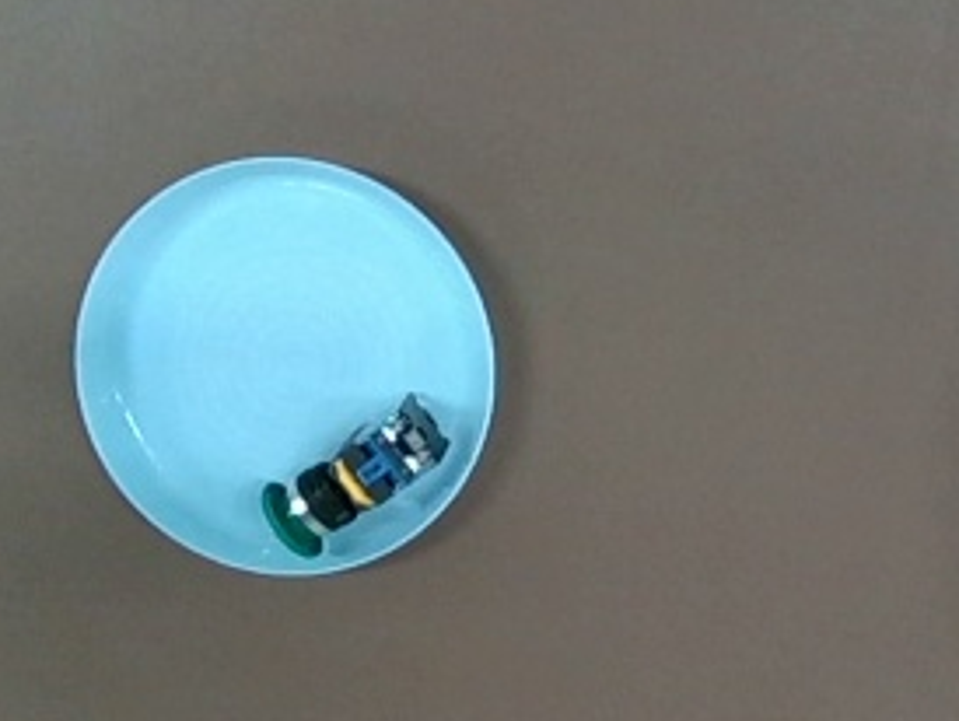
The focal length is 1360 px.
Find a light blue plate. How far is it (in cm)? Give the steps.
Location: (264, 309)
Edge pixels: (78, 365), (495, 365)
Size in pixels = 495 - 78 = 417 px
True size ≈ 18.6 cm
Depth = focal length · true size / size in pixels = 1360 · 18.6 / 417 = 60.7 cm
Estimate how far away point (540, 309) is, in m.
0.607
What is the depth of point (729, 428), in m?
0.610
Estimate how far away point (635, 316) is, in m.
0.605
